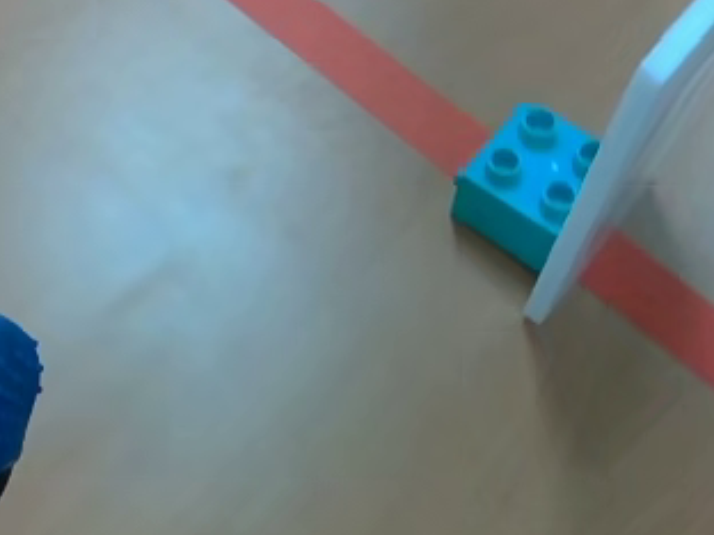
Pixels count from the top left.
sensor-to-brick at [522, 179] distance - 22.2 cm
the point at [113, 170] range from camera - 23.1 cm
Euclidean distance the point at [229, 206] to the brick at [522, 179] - 7.3 cm
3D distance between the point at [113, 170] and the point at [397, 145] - 7.5 cm
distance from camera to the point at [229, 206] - 23.0 cm
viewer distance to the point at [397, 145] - 24.3 cm
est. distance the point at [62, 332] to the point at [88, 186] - 4.0 cm
